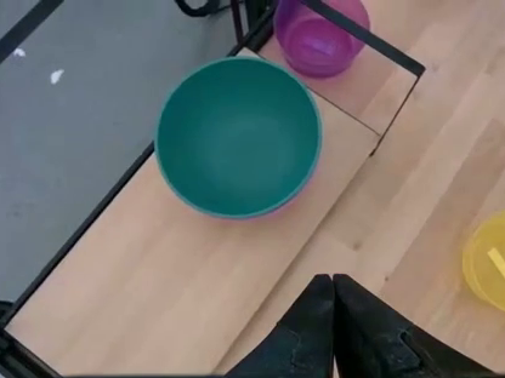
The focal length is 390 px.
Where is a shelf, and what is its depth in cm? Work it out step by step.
Location: (177, 273)
Edge pixels: (130, 181), (266, 296)
Apparent span = sqrt((266 - 130)**2 + (296 - 181)**2) = 178 px
Actual span ~ 19.6 cm
Distance from the camera = focal length * actual span / apparent span = 390 * 19.6 / 178 = 42.9 cm
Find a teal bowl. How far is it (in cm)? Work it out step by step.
Location: (239, 137)
Edge pixels: (159, 121), (319, 153)
Apparent span = sqrt((319 - 159)**2 + (153 - 121)**2) = 163 px
Actual span ~ 15.4 cm
Distance from the camera = focal length * actual span / apparent span = 390 * 15.4 / 163 = 36.8 cm
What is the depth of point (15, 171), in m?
1.336
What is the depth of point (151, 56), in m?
1.431
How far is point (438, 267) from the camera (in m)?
0.465
